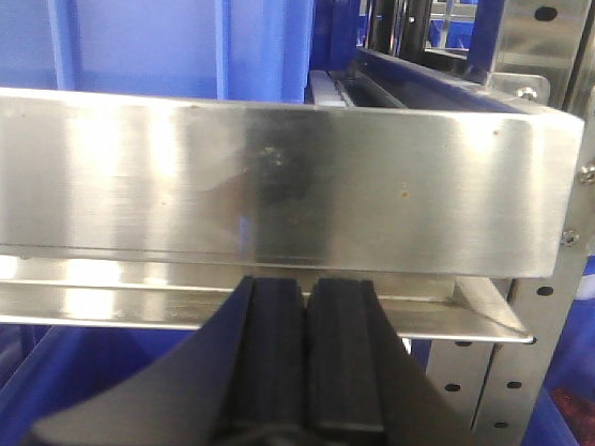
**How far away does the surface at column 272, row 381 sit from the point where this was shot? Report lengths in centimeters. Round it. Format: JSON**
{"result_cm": 8}

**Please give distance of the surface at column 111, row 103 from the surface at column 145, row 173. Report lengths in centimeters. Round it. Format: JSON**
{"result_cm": 3}

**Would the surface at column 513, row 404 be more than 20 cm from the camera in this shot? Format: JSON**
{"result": true}

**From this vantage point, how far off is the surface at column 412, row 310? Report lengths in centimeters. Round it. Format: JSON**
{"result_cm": 26}

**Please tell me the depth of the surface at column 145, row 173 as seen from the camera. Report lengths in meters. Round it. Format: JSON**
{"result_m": 0.21}

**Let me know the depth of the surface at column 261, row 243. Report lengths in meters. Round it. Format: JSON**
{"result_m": 0.22}

